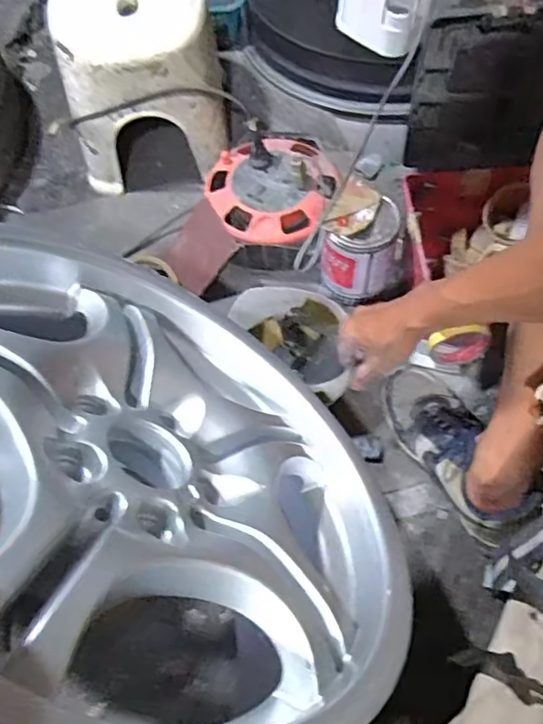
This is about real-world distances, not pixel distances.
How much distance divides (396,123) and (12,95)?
0.64 m

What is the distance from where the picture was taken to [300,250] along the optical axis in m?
0.82

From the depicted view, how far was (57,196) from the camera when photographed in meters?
0.98

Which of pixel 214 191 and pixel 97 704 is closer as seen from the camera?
pixel 97 704

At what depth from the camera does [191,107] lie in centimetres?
84.6

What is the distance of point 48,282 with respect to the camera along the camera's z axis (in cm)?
54.6

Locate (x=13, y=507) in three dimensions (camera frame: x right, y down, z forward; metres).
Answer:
(-0.143, 0.082, 0.330)

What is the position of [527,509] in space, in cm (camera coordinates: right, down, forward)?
(26.8, 15.5, 59.2)

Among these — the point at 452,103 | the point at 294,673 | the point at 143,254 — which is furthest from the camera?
the point at 143,254

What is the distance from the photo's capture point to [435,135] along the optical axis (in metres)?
0.73

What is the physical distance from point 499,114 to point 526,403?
14.44 inches

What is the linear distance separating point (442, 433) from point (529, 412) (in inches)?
5.03

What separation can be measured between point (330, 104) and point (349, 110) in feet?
0.12

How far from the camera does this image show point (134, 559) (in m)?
0.35

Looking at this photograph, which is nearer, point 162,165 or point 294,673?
point 294,673

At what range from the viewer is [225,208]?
32.99 inches

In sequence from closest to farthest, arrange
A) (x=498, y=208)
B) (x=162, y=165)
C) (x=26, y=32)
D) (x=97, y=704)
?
(x=97, y=704) < (x=498, y=208) < (x=162, y=165) < (x=26, y=32)

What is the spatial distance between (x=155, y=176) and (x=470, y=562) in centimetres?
76.0

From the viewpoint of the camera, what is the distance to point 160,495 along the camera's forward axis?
421 mm

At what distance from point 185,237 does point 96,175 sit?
20.5 cm

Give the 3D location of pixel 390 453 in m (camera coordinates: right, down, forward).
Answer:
(0.155, 0.119, 0.742)

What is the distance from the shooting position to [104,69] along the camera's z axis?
2.626ft

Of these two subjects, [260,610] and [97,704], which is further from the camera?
[97,704]
